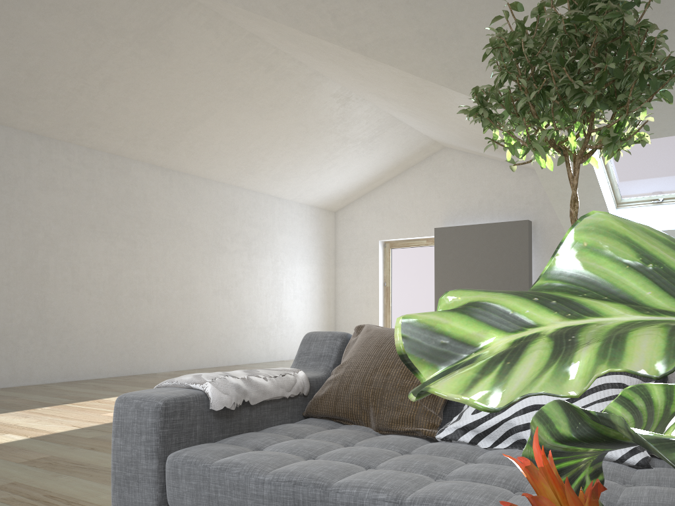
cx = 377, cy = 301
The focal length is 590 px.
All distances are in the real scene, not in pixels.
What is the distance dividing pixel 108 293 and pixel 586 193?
5866 millimetres

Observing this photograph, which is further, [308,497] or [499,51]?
[499,51]

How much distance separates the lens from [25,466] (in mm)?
2915

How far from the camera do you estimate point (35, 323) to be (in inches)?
253

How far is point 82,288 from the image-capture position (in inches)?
272

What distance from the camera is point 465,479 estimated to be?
4.06 ft

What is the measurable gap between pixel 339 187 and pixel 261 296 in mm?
2409

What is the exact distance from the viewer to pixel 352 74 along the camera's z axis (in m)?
6.46

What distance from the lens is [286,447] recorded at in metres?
1.52

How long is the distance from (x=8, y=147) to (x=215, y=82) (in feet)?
7.48

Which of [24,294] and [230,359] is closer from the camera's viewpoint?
[24,294]

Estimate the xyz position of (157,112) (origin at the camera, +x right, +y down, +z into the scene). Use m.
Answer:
(-2.55, -2.20, 6.78)

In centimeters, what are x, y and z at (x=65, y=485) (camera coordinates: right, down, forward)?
(-138, 82, 259)

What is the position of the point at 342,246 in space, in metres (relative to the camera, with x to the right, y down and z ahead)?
(-0.68, -1.07, 11.23)

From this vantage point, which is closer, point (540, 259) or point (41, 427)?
point (41, 427)

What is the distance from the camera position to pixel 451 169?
10.1 metres

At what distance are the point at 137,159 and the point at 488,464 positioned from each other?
7397 millimetres

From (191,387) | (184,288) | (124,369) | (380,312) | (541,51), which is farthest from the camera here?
(380,312)

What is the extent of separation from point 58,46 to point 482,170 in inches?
253

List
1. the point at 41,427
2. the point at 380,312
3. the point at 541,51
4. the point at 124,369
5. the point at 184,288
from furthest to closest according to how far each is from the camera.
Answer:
the point at 380,312 → the point at 184,288 → the point at 124,369 → the point at 41,427 → the point at 541,51

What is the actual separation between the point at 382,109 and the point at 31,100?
14.2ft

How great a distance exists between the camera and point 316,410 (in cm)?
190

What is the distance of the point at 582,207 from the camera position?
710cm
